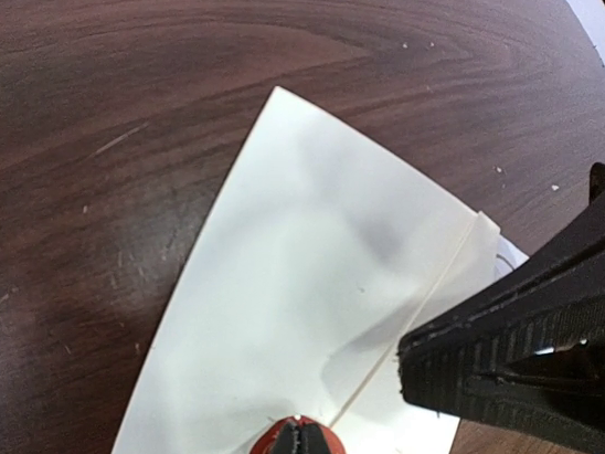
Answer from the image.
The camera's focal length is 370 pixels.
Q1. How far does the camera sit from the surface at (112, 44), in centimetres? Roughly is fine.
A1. Approx. 10 cm.

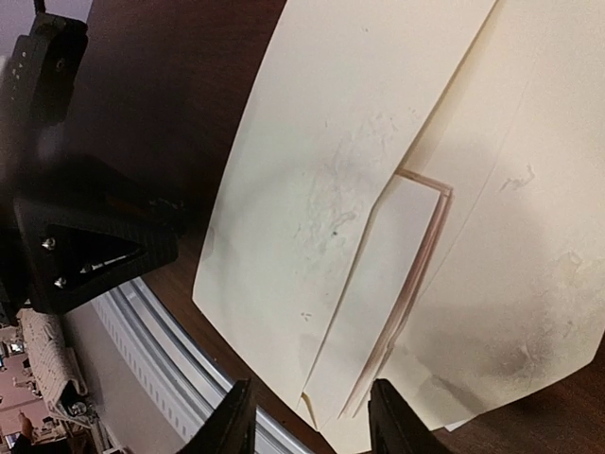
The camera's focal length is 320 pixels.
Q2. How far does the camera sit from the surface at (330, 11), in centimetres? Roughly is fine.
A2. Approx. 11 cm.

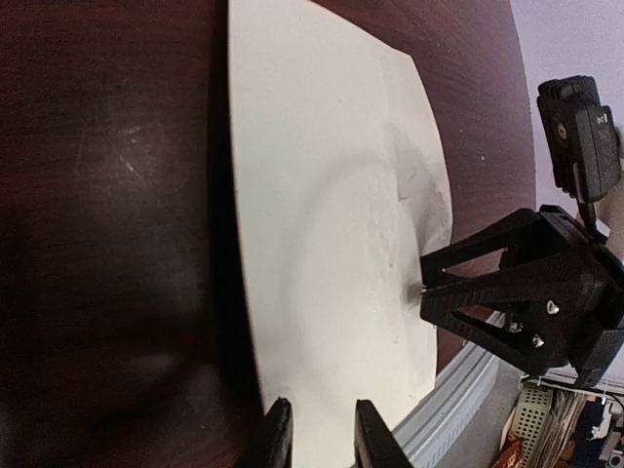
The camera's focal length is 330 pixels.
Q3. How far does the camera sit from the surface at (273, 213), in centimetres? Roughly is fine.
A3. Approx. 12 cm.

